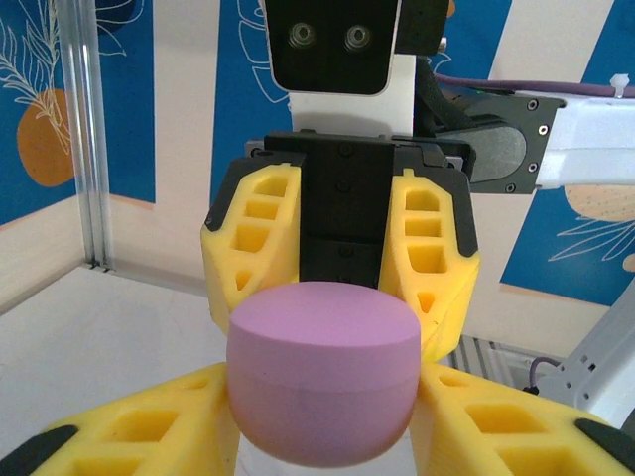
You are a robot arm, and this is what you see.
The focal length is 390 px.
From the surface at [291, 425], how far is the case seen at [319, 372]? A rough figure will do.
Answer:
That's roughly 1 centimetre.
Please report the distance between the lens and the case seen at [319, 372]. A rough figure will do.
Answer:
The camera is 6 centimetres from the case seen at [319, 372].
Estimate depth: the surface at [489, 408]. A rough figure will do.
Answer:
The surface at [489, 408] sits about 7 centimetres away.
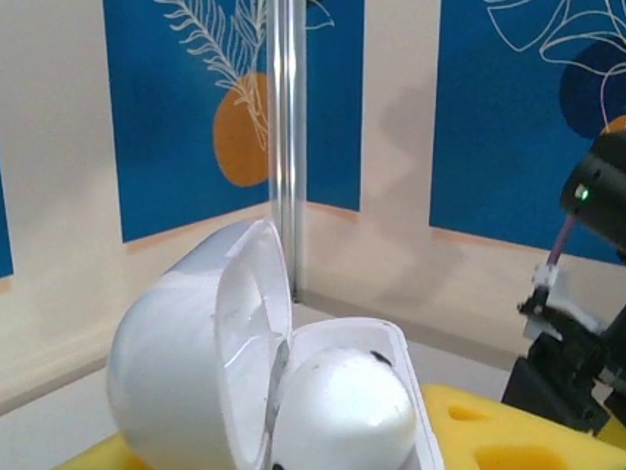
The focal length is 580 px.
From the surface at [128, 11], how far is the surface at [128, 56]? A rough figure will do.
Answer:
That's roughly 5 centimetres.
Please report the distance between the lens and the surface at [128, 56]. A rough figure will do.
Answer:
The camera is 65 centimetres from the surface at [128, 56].
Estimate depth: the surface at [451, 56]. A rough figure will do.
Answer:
The surface at [451, 56] sits about 68 centimetres away.
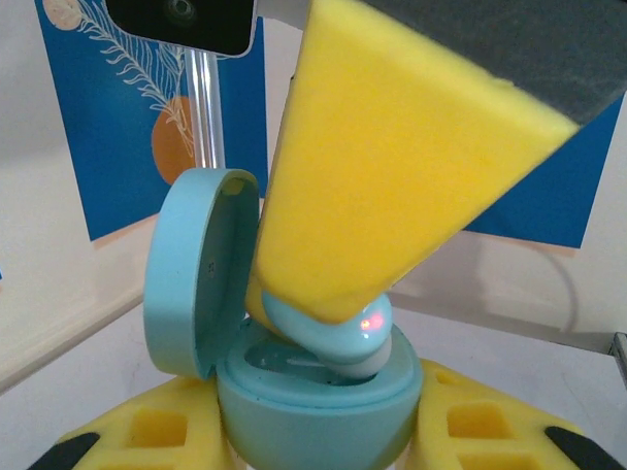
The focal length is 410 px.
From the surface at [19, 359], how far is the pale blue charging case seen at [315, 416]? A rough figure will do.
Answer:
That's roughly 63 centimetres.
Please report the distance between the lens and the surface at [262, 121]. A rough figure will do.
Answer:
The camera is 74 centimetres from the surface at [262, 121].
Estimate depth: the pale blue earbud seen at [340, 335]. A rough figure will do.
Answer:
The pale blue earbud seen at [340, 335] sits about 6 centimetres away.
